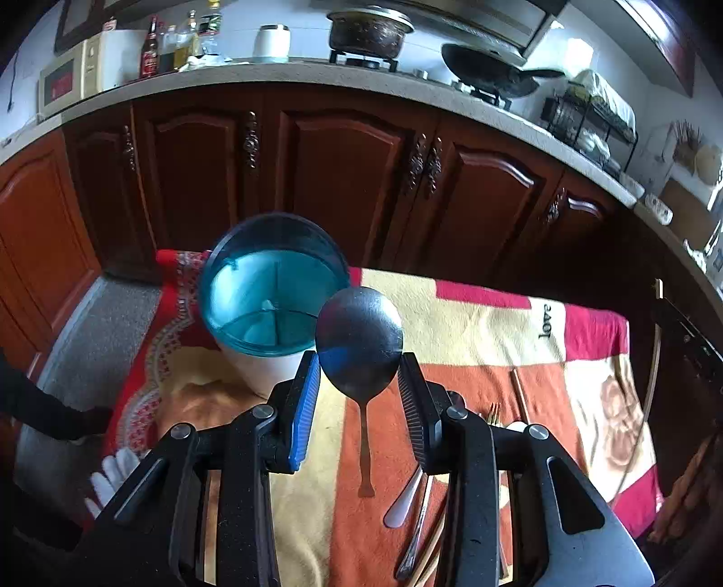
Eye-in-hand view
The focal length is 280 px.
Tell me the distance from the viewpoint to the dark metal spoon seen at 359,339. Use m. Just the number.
0.112
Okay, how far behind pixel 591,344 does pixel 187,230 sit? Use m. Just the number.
0.369
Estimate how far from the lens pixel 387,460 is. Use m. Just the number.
0.237
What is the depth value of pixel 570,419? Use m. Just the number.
0.288
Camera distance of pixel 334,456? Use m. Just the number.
0.234
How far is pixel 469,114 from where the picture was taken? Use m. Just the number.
0.493
